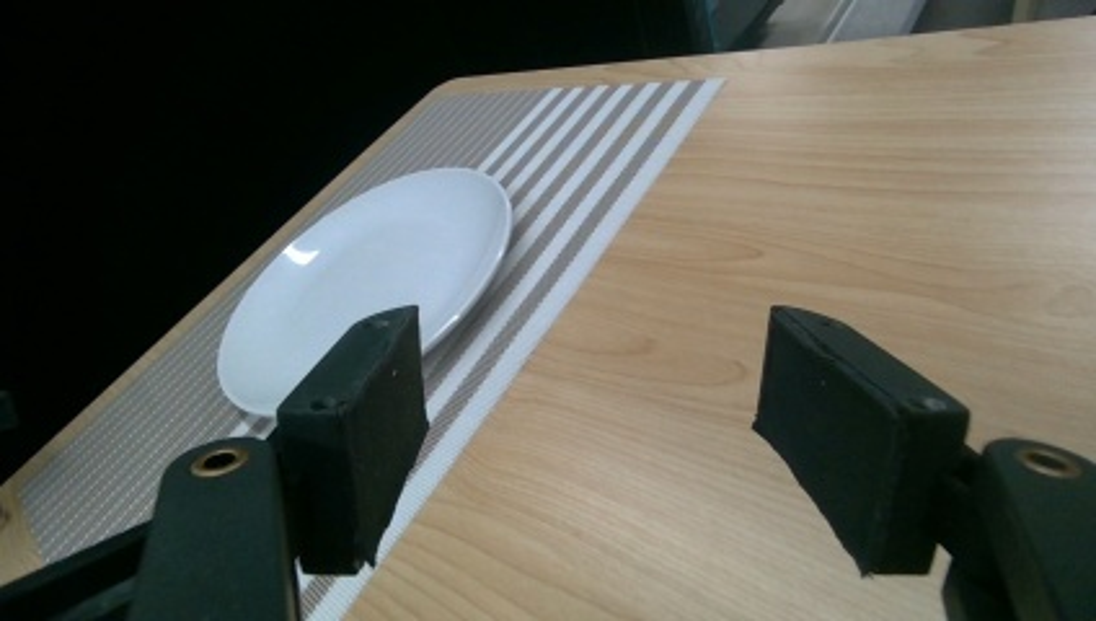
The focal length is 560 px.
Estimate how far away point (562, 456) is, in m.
0.223
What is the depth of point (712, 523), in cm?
18.3
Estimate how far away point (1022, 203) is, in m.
0.219
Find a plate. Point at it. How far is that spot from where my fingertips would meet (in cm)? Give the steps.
Where the fingertips would meet: at (591, 342), depth ≈ 11.2 cm
Plate: at (368, 278), depth ≈ 37.2 cm
Ahead = object depth − fingertip depth = 37.2 − 11.2 = 26.0 cm
Right of the fingertips ≈ -12.7 cm
Down from the fingertips ≈ -2.8 cm
Straight-line distance = √(ahead² + right² + down²) = √(26.0² + (-12.7)² + (-2.8)²) = 29.1 cm
